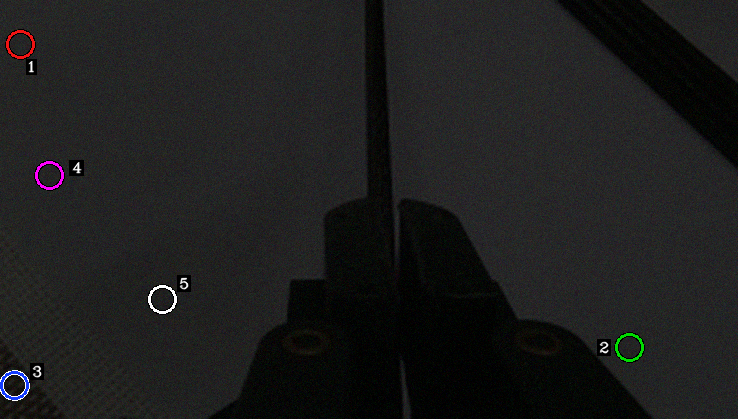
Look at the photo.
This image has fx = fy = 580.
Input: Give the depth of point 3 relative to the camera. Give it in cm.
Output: around 11.8cm
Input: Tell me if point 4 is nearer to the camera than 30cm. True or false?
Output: true
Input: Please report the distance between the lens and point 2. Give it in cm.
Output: around 15.3cm
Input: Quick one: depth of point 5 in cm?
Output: around 13.2cm
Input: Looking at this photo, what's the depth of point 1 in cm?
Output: around 14.7cm
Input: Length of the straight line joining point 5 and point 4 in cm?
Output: around 4.1cm
